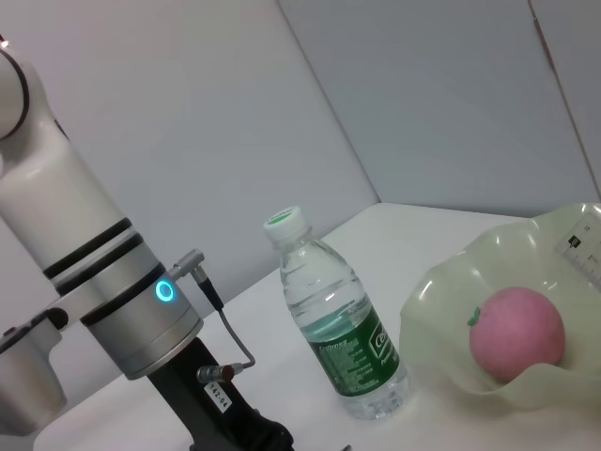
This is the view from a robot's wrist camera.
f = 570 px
The spot at (516, 27) or the spot at (361, 260): which one is nearer the camera? the spot at (516, 27)
Point to a peach. (516, 331)
Say the depth of the bottle. 42.5 centimetres
Tell me the depth offset from the spot at (129, 337) to the spot at (411, 180). 44.6 centimetres
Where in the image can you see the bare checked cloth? not found
What depth would a depth sensor at the camera report for the plate at (441, 283)? 50.4 centimetres
